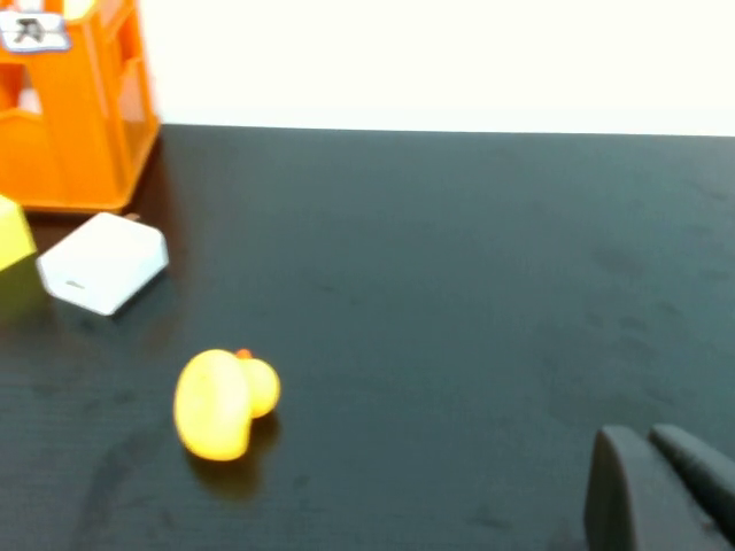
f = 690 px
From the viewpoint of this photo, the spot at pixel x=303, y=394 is 14.8 in away.
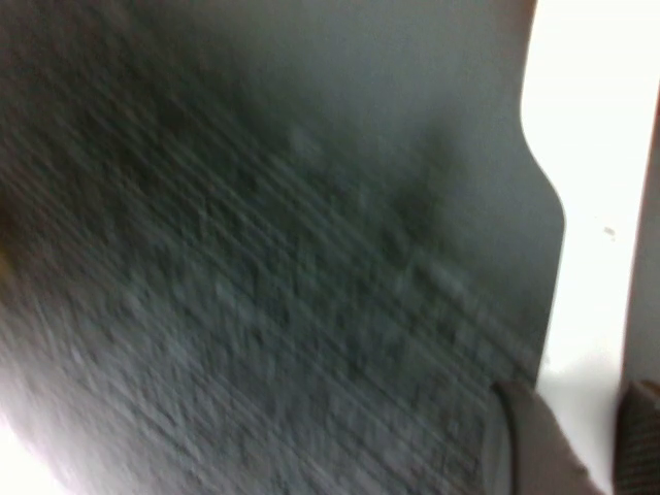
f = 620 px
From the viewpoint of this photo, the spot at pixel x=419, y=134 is 8.9 in away.
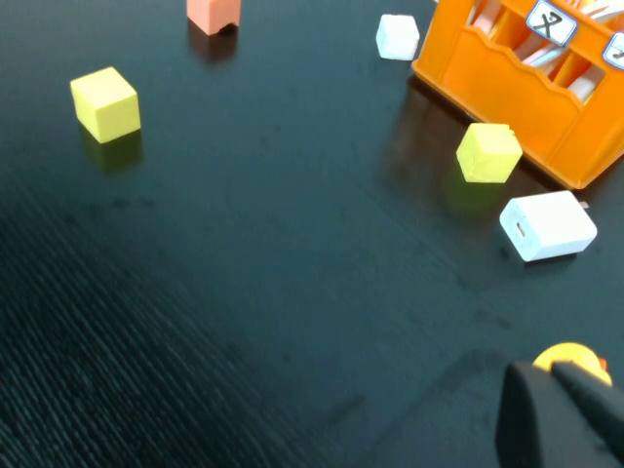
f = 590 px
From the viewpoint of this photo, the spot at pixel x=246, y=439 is 13.7 in away.
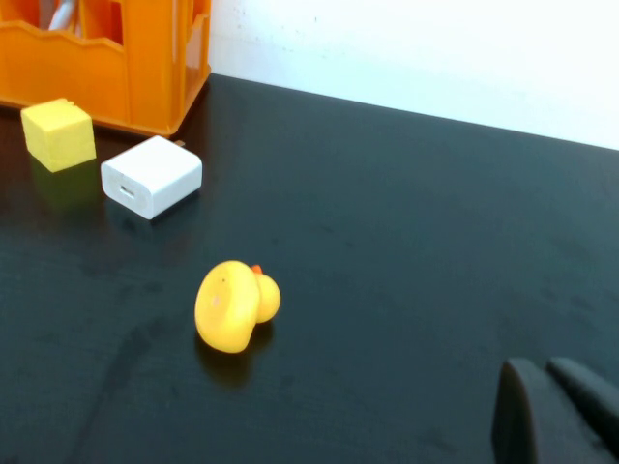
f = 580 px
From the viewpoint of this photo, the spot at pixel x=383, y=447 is 12.5 in away.
